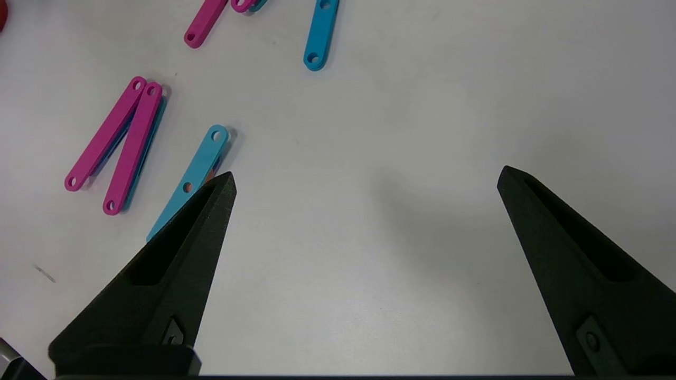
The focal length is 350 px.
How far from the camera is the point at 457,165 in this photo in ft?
0.80

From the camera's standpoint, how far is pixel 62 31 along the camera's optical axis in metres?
0.39

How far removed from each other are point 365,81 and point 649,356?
0.25 m

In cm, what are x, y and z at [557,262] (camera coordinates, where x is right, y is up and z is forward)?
(5.6, -1.8, 8.9)

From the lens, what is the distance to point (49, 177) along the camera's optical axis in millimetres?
353

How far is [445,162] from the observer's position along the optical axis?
0.807 ft

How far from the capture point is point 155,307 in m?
0.07

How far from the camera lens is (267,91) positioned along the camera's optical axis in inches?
11.73

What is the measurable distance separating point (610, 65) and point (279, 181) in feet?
0.82

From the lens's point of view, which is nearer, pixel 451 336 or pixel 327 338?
pixel 451 336

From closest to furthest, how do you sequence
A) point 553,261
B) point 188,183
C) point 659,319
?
point 659,319 → point 553,261 → point 188,183

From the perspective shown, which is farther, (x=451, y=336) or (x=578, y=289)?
(x=451, y=336)

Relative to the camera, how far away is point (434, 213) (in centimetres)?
24.1

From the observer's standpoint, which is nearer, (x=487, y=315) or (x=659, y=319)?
(x=659, y=319)

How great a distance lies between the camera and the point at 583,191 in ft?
0.72

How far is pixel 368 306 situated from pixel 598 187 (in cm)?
16.9

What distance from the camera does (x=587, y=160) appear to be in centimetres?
22.2

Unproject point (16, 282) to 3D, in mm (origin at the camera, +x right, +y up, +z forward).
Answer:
(-321, -87, 338)

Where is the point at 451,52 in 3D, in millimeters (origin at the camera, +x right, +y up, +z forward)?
(85, 108, 260)

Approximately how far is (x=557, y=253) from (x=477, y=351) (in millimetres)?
157

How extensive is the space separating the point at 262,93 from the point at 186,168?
95 mm

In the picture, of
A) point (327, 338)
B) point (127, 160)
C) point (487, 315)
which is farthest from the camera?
point (127, 160)
